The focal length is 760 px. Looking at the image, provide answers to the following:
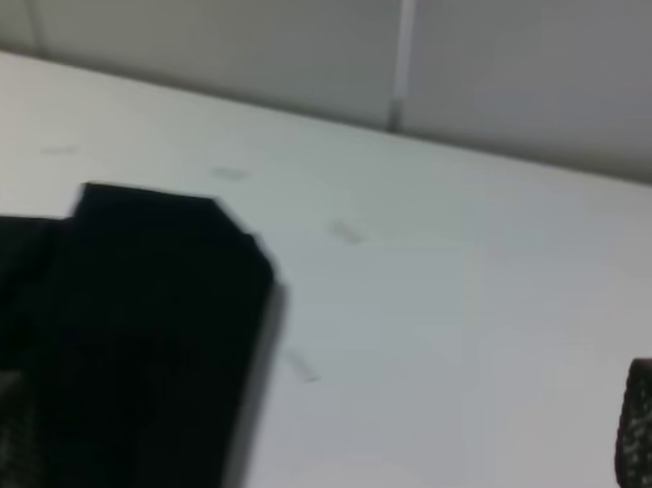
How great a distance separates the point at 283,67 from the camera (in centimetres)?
75.4

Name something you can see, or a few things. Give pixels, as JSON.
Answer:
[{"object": "short sleeve", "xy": [138, 339]}]

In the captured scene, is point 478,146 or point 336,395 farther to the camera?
point 478,146

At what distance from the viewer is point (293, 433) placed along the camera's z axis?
18.77 inches

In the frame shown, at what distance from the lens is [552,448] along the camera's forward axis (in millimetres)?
482

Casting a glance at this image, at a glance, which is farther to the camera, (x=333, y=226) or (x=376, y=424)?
(x=333, y=226)

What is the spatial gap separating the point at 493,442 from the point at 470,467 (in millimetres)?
26

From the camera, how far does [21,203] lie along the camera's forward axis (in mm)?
640

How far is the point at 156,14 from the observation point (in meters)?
0.743

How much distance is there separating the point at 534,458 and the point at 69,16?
0.607m

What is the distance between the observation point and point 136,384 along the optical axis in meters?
0.472

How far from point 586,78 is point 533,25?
6.7 cm

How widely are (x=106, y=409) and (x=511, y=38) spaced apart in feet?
1.502

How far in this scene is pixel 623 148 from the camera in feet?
2.314

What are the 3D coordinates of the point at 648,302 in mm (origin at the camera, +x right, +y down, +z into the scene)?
(243, 44, 591)

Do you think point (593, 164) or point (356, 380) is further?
point (593, 164)

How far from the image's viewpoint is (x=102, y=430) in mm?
449

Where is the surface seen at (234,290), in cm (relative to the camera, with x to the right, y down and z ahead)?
(-6.7, 3.4, 55.7)
